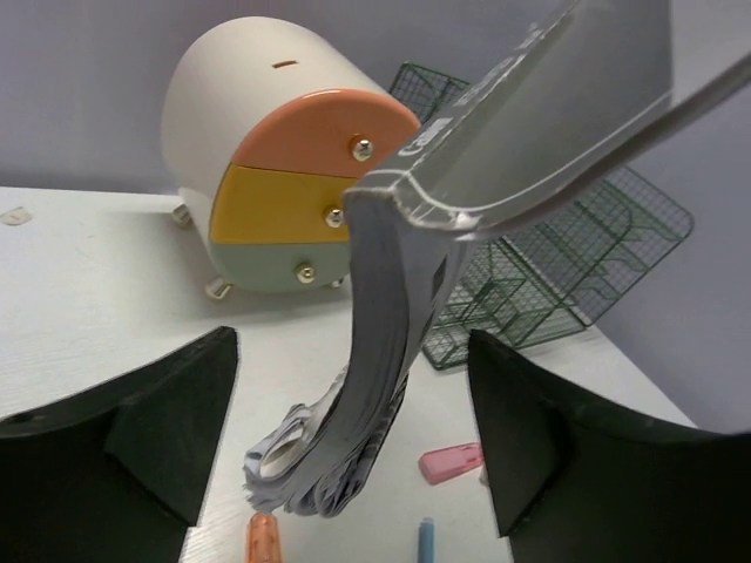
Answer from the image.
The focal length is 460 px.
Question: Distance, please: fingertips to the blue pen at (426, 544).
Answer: 12.5 inches

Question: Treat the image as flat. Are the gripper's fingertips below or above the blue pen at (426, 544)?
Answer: above

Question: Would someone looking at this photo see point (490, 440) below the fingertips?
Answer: yes

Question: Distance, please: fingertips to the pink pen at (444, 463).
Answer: 13.9 inches

